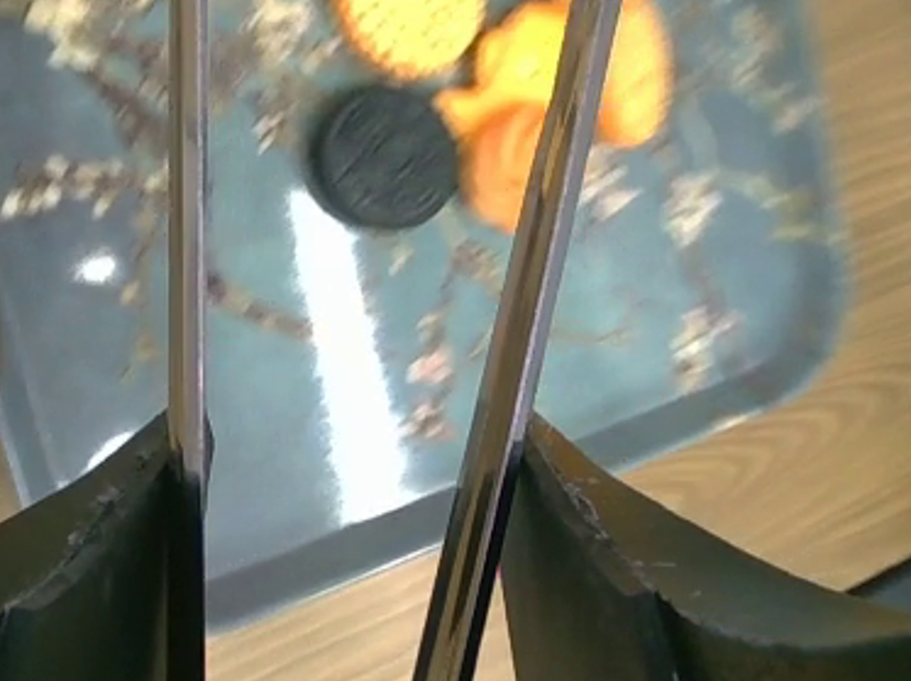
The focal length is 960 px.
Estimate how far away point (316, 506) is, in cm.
29.9
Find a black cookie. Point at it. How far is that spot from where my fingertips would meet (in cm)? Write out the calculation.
Where the fingertips would meet: at (345, 425), depth ≈ 14.9 cm
Black cookie: at (384, 154), depth ≈ 28.8 cm
Ahead = object depth - fingertip depth = 28.8 - 14.9 = 13.9 cm
Right of the fingertips ≈ 1.0 cm
Down from the fingertips ≈ -6.5 cm
Distance = sqrt(ahead^2 + right^2 + down^2) = sqrt(13.9^2 + 1.0^2 + (-6.5)^2) = 15.4 cm
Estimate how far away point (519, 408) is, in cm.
11.9
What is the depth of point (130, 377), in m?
0.275
